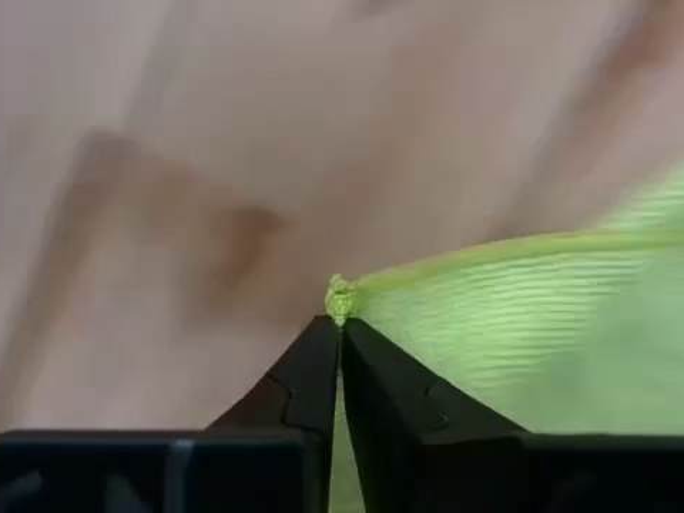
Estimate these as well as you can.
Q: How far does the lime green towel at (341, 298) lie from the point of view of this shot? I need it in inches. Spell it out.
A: Four inches
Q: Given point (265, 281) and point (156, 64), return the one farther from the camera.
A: Point (265, 281)
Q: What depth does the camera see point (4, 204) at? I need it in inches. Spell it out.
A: Three inches
